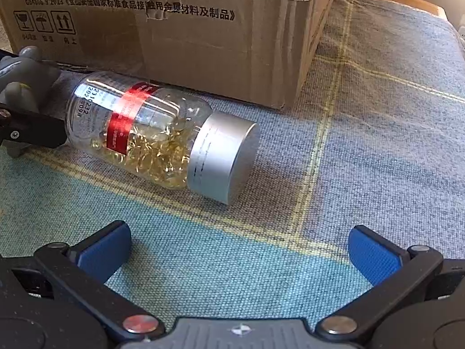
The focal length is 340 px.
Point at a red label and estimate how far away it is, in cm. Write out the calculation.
Pixel: (135, 97)
Opposite edges: (110, 149), (143, 82)
Size in the image = √((143 − 110)² + (149 − 82)²) = 75 px
True size ≈ 3.6 cm
Depth = focal length × true size / size in the image = 340 × 3.6 / 75 = 16.3 cm
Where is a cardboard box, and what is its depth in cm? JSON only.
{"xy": [238, 42], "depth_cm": 17.1}
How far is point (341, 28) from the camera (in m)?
0.282
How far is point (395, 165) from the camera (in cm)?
17.9
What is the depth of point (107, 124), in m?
0.147
